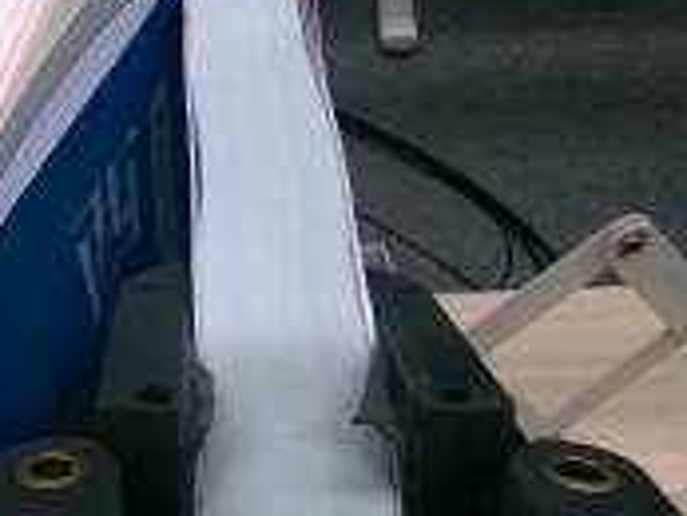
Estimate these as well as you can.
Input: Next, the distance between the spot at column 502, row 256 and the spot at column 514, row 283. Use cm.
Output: 5.6
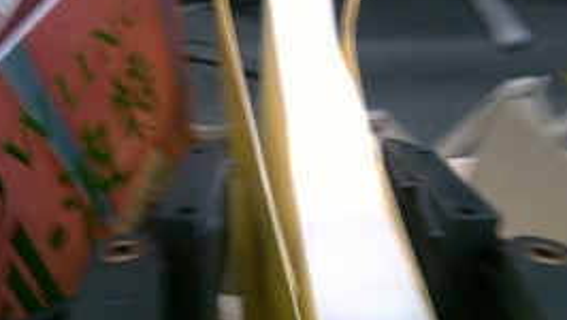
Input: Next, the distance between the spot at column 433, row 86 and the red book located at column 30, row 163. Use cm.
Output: 153.4
